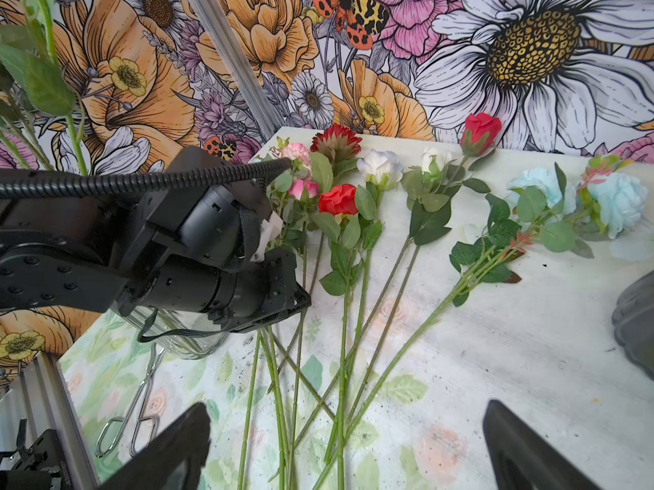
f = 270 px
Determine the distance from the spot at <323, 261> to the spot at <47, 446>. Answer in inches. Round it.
Approximately 19 in.
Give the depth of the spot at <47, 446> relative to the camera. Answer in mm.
Approximately 422 mm.
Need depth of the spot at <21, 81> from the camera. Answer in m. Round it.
Approximately 0.23 m.
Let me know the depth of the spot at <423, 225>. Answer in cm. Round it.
Approximately 40 cm.
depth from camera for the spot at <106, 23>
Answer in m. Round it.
Approximately 0.55 m.
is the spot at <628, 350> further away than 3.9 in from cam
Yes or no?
Yes.
